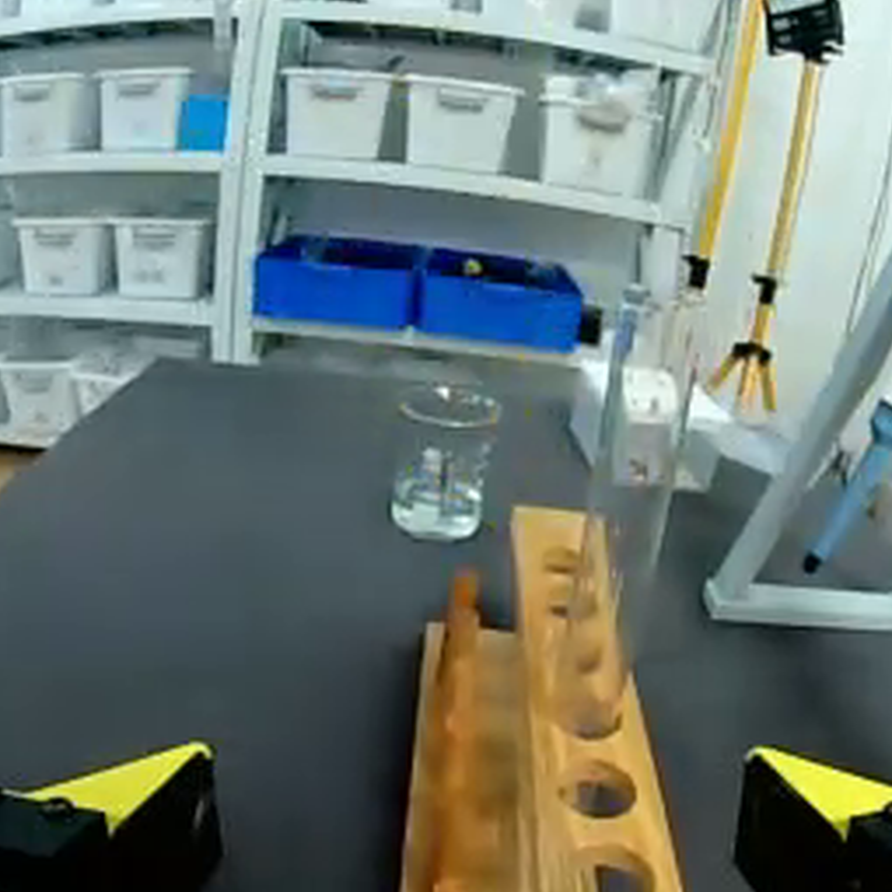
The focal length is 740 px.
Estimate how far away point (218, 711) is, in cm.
30.2
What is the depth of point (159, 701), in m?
0.30
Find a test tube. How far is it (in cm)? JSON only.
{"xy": [652, 348], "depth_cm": 15.8}
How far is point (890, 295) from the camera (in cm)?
33.7
